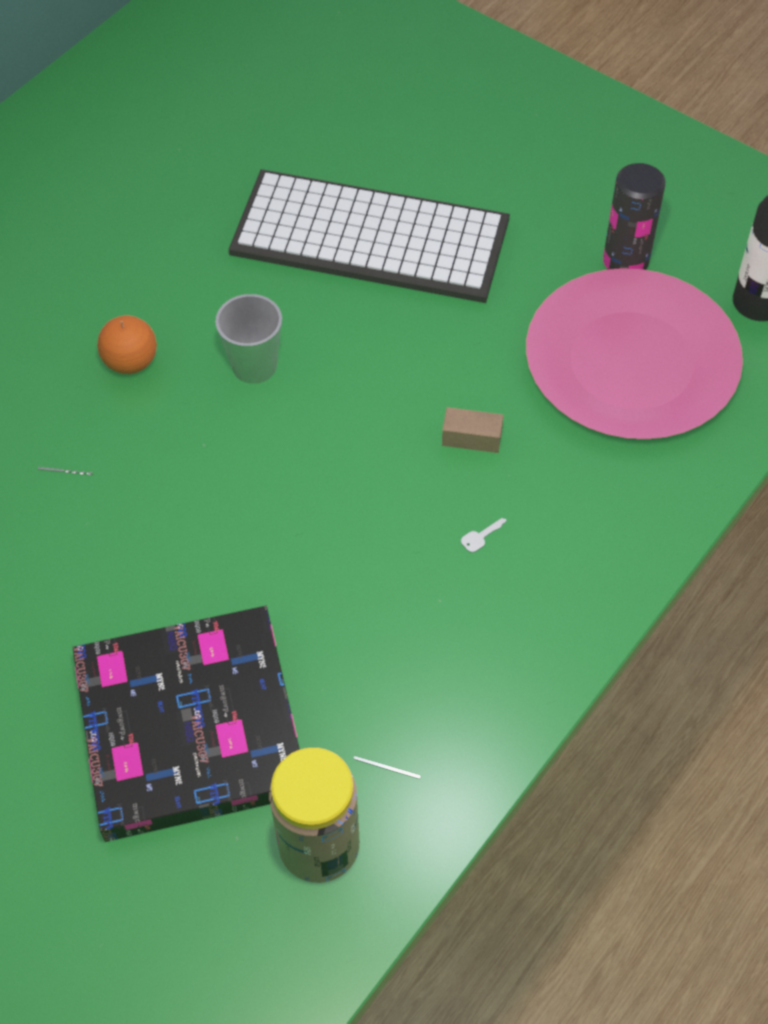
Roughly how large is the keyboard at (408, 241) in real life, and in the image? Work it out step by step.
Actual size ≈ 30.0 cm
Endpoints: (244, 211), (498, 258)
Size in pixels = √((498 - 244)² + (258 - 211)²) = 258 px
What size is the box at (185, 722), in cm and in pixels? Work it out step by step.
Actual size ≈ 18.7 cm
Endpoints: (87, 744), (288, 701)
Size in pixels = √((288 - 87)² + (744 - 701)²) = 206 px
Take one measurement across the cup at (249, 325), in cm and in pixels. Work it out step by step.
Actual size ≈ 9.4 cm
Endpoints: (249, 294), (249, 382)
Size in pixels = 382 - 294 = 88 px
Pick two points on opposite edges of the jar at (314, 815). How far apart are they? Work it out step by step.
Actual size ≈ 7.1 cm
Endpoints: (273, 818), (357, 812)
Size in pixels = √((357 - 273)² + (818 - 812)²) = 84 px
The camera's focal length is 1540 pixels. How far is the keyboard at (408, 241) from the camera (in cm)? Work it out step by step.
Depth = focal length · actual size / size in pixels = 1540 · 30.0 / 258 = 179.1 cm
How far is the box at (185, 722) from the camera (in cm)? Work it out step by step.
Depth = focal length · actual size / size in pixels = 1540 · 18.7 / 206 = 139.8 cm
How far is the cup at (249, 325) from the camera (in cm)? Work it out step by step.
Depth = focal length · actual size / size in pixels = 1540 · 9.4 / 88 = 164.5 cm
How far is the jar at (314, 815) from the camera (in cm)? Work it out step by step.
Depth = focal length · actual size / size in pixels = 1540 · 7.1 / 84 = 130.2 cm
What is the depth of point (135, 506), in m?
1.590
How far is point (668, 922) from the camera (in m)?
2.257
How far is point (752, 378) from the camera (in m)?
1.673
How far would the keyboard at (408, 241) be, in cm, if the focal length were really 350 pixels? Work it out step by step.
Depth = focal length · actual size / size in pixels = 350 · 30.0 / 258 = 40.7 cm
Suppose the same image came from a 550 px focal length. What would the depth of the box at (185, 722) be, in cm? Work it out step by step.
Depth = focal length · actual size / size in pixels = 550 · 18.7 / 206 = 49.9 cm
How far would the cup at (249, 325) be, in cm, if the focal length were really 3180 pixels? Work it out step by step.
Depth = focal length · actual size / size in pixels = 3180 · 9.4 / 88 = 339.7 cm
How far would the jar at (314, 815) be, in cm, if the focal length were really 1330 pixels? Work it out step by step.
Depth = focal length · actual size / size in pixels = 1330 · 7.1 / 84 = 112.4 cm
